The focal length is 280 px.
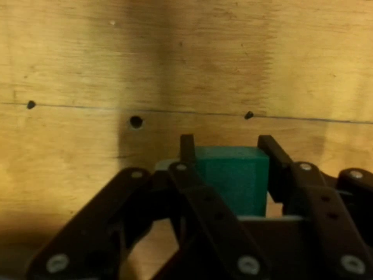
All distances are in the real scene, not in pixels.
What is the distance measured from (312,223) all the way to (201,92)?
119mm

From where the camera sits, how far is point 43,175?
7.57 inches

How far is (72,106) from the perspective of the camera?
184 mm

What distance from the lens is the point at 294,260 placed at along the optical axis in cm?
7.9

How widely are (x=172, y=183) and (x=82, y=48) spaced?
11.5cm

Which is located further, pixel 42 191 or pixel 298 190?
pixel 42 191

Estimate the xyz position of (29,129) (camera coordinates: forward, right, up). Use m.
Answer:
(0.186, -0.104, 0.007)

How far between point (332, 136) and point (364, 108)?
27mm

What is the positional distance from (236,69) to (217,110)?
0.029 m

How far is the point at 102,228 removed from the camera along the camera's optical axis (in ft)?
0.285

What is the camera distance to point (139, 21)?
0.579ft

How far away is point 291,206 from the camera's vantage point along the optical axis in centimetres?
11.9

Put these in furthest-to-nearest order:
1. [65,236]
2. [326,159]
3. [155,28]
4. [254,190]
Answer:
[326,159], [155,28], [254,190], [65,236]

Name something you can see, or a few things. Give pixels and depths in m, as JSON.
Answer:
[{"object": "block", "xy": [236, 180], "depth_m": 0.146}]

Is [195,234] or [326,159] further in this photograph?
[326,159]

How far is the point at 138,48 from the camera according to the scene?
179 millimetres

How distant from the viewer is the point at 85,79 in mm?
181

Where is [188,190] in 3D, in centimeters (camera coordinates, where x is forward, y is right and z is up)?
(10.1, 0.0, -1.8)
